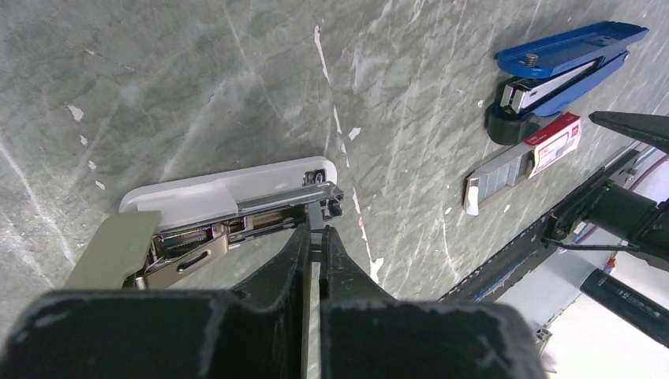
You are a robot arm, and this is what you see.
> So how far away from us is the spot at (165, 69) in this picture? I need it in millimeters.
129 mm.
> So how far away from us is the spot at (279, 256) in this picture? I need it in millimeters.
104 mm.
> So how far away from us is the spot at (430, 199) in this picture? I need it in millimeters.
272 mm.
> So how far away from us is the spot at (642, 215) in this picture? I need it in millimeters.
427 mm.
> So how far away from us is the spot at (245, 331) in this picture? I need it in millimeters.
43 mm.
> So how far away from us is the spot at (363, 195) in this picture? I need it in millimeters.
227 mm.
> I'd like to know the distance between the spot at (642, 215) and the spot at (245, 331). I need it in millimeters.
557 mm.
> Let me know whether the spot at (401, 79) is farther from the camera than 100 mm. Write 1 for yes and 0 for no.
1
